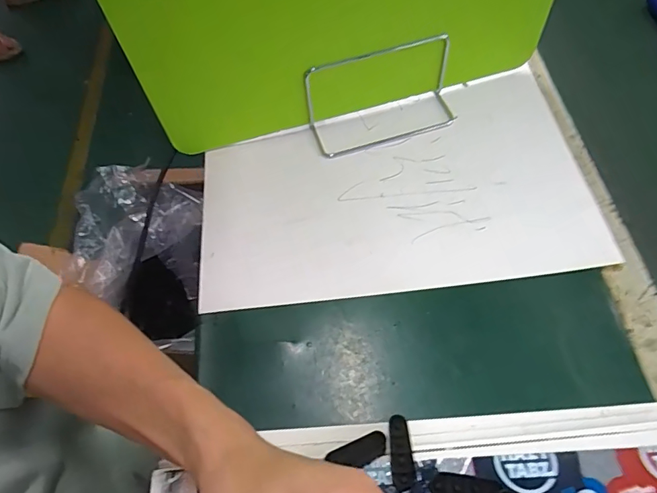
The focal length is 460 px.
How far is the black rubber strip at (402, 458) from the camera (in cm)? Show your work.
Edge pixels: (397, 414), (406, 490)
Real span ≈ 5.4 cm
Span in the image = √((406 - 397)² + (490 - 414)²) = 77 px
Distance from the camera = focal length · real span / span in the image = 460 · 5.4 / 77 = 32.3 cm
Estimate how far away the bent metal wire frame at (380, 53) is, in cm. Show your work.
Edge pixels: (306, 107), (445, 72)
Real span ≈ 14.7 cm
Span in the image = √((445 - 306)² + (107 - 72)²) = 143 px
Distance from the camera = focal length · real span / span in the image = 460 · 14.7 / 143 = 47.3 cm
